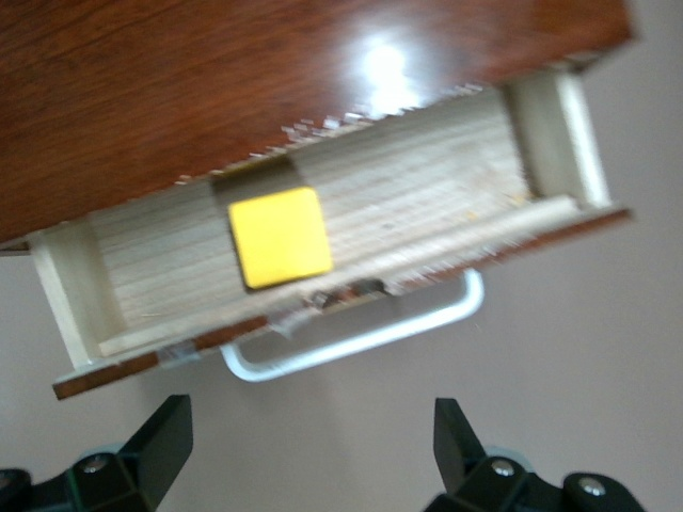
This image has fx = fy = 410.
<question>To open up space between the gripper and the small square located at x=279, y=228, which way should the gripper move sideways?</question>
<answer>right</answer>
<question>To line up with the white handle located at x=254, y=372, does the gripper go right or left?</question>
<answer>left</answer>
<question>If the gripper moves 110 mm forward, will its fingertips undershoot the small square located at x=279, y=228? (yes/no)</question>
<answer>no</answer>
<question>Answer up or down. In the frame, which way is the white handle located at x=254, y=372 from the small square located at x=279, y=228?</question>
<answer>down</answer>
<question>Determine whether a 53 mm forward translation of the gripper leaves the fingertips short of the point level with the white handle located at x=254, y=372. (yes/no)</question>
<answer>yes</answer>
